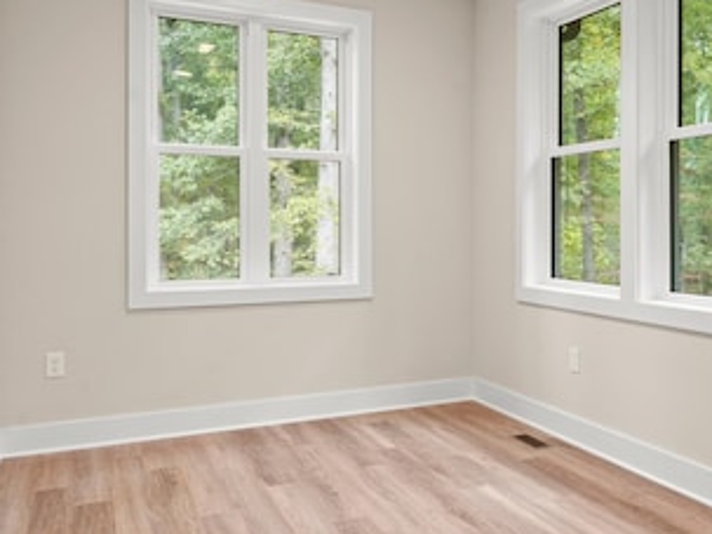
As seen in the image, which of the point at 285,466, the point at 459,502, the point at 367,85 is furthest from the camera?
the point at 367,85

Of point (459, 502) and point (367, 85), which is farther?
point (367, 85)

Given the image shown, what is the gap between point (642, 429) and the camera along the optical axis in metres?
3.29

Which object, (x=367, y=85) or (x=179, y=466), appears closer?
(x=179, y=466)

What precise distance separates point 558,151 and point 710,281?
1.28 meters

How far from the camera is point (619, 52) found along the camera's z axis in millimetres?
3617

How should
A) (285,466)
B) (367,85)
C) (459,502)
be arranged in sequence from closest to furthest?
1. (459,502)
2. (285,466)
3. (367,85)

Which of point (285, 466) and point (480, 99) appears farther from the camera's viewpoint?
point (480, 99)

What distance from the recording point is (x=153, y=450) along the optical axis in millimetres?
4024

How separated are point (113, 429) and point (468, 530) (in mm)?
2092

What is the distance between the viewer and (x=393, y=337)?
4.68 meters

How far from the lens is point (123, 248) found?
4.16 m

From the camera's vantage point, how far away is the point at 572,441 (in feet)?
12.5

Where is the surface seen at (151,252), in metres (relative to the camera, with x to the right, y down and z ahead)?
(-1.04, -0.08, 4.28)

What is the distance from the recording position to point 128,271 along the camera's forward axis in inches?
164

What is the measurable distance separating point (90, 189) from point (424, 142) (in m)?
1.85

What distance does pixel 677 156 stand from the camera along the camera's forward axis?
127 inches

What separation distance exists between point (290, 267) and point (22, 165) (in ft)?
4.64

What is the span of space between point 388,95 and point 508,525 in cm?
267

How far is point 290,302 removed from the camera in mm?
4459

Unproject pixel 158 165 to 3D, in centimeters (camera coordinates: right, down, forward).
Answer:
(-101, -54, 429)

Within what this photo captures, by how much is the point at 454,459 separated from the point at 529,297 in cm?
105

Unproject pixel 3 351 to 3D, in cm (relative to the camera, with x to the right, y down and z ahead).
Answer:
(-162, 39, 400)
